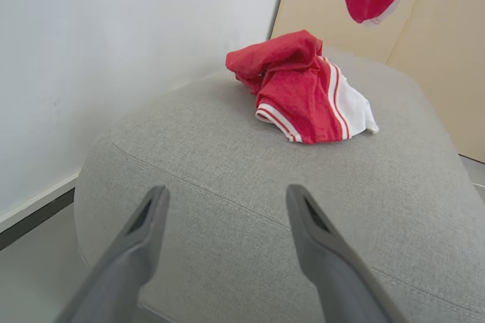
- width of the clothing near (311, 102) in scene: 13.2 cm
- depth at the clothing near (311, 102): 37.0 cm
